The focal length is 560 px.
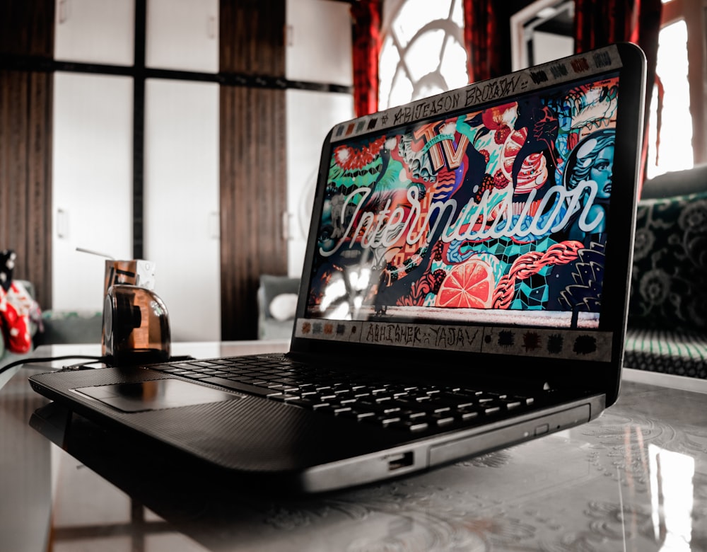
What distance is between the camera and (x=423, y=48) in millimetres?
3666

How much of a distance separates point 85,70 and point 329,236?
3842mm

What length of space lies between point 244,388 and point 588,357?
25 cm

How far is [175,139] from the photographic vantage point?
3951 millimetres

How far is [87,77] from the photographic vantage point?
3789 millimetres

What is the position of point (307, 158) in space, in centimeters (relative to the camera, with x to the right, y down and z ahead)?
(-35, -90, 427)

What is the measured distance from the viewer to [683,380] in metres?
0.60

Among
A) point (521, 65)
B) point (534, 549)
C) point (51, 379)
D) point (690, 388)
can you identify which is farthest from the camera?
point (521, 65)

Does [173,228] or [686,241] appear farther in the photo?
[173,228]

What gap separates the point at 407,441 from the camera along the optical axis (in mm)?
252

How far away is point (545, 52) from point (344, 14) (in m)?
2.11

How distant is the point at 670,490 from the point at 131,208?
402 centimetres

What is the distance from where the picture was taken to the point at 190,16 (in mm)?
3998

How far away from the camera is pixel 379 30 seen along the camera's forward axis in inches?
163

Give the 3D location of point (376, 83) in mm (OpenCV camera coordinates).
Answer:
(170, -1426, 4148)

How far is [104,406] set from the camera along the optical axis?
0.36 m

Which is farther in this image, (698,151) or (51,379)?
(698,151)

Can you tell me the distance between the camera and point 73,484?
0.94 feet

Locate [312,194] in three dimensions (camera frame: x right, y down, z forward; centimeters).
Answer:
(-32, -62, 429)

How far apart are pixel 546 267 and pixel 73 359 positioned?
710mm

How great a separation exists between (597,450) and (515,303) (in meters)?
0.14

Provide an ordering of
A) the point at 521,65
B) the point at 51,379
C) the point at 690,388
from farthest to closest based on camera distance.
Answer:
1. the point at 521,65
2. the point at 690,388
3. the point at 51,379

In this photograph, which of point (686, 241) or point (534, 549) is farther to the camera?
point (686, 241)
